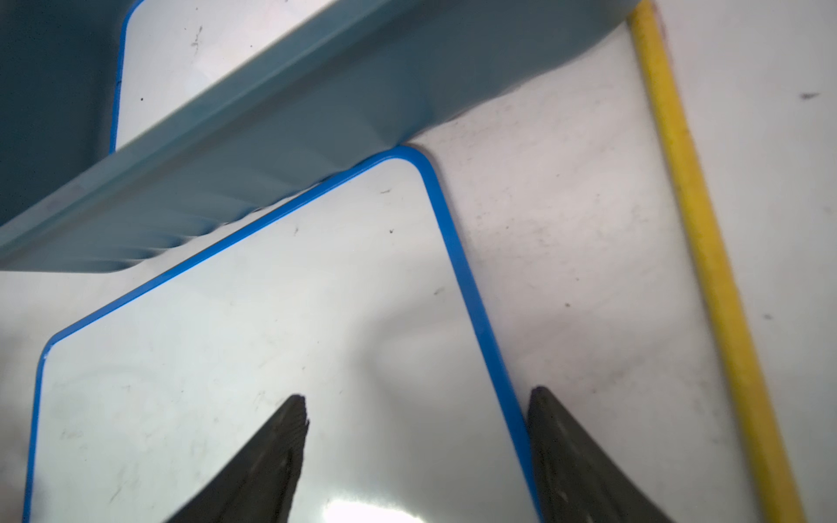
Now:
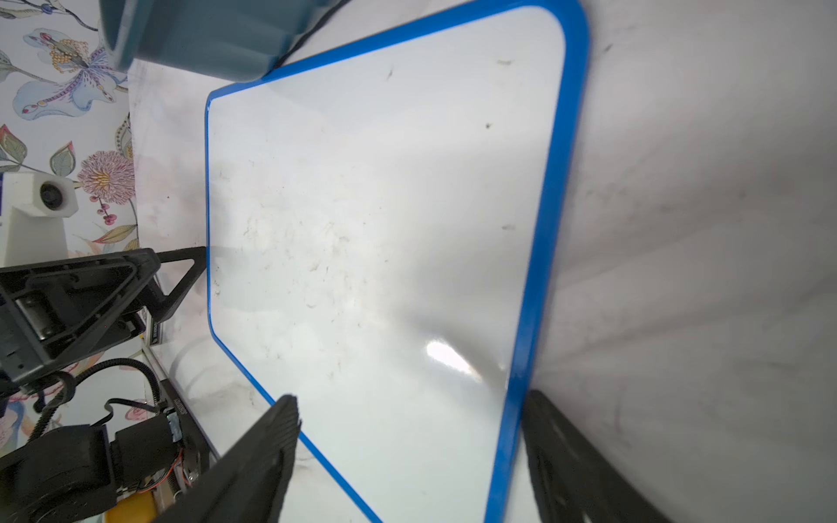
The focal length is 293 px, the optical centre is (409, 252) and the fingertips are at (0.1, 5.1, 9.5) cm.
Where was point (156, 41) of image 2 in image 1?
[28, 249]
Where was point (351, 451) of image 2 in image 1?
out of view
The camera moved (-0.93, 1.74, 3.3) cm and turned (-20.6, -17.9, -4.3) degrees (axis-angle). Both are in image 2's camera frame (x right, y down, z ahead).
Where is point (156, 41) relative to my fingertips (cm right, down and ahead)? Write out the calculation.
In image 1: (28, 249)
Lens distortion: small, but non-square pixels can throw off triangulation
Depth ≈ 14.0 cm
Right of the camera ≈ -12.1 cm
Down from the camera ≈ -9.4 cm
From the fingertips = (right, down, depth) − fingertips = (-12.1, -9.4, 14.0) − (0.1, 5.1, 9.5) = (-12.2, -14.5, 4.5) cm
Is that point where the fingertips would close? no
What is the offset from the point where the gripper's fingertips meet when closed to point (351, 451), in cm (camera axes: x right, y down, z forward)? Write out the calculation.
In image 1: out of view, so can't triangulate
Depth ≈ 15.8 cm
Right of the camera ≈ -3.1 cm
Down from the camera ≈ 10.1 cm
From the fingertips = (right, down, depth) − fingertips = (-3.1, 10.1, 15.8) − (0.1, 5.1, 9.5) = (-3.2, 5.0, 6.3) cm
Is that point where the fingertips would close? no
